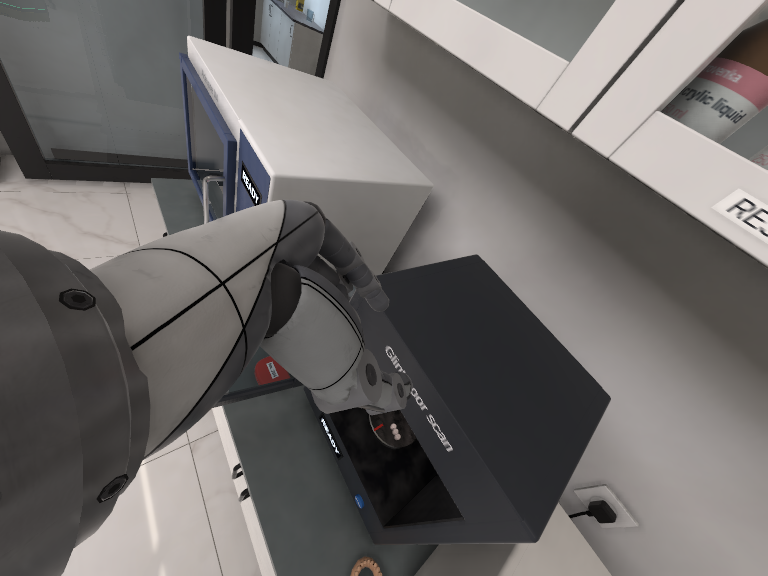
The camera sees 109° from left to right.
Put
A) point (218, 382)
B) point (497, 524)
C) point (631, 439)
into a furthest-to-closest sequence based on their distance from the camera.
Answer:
point (631, 439) > point (497, 524) > point (218, 382)

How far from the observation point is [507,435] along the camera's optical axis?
0.322 meters

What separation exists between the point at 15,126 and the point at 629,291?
108.98 inches

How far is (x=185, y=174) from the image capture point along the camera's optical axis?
6.897 ft

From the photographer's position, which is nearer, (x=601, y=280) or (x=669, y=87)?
(x=669, y=87)

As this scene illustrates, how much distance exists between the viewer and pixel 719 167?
21.8cm

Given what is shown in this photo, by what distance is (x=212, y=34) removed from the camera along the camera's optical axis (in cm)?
160.8

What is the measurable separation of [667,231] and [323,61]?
1212 mm

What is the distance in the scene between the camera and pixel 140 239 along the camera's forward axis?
1716mm

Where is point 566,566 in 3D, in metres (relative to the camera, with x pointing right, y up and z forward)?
(0.285, -0.435, 0.430)

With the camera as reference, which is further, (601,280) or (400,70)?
(400,70)

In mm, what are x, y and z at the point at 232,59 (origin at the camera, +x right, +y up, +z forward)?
(-367, 553, 666)

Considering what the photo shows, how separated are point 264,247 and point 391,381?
0.090 metres

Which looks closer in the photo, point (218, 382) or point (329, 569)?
point (218, 382)

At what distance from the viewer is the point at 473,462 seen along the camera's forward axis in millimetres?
298

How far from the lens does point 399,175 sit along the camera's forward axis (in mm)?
628

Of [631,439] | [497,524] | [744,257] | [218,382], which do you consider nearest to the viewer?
[218,382]

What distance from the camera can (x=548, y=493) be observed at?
29.5 cm

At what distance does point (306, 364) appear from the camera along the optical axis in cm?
9.0

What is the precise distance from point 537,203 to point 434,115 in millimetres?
382

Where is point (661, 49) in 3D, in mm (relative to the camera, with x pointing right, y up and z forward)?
(230, 197, 228)

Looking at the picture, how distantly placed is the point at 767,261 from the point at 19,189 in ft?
9.342

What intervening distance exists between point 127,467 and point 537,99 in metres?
0.406
